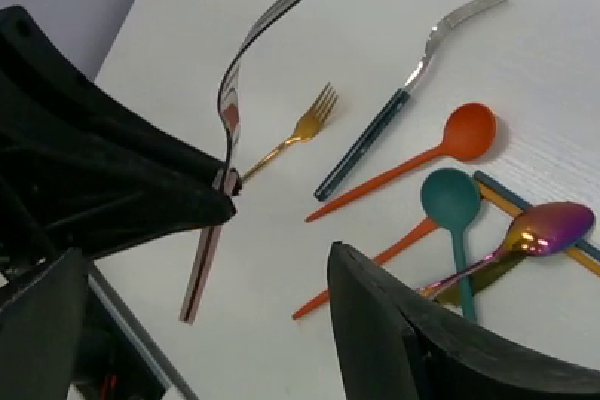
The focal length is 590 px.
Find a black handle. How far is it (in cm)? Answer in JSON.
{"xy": [400, 97], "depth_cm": 46.6}
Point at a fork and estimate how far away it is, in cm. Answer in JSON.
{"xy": [315, 118], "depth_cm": 52.4}
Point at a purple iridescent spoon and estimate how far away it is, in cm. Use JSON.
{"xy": [545, 229], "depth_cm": 37.6}
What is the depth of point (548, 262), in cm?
38.5
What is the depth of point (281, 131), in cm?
55.1
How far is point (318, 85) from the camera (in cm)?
53.4
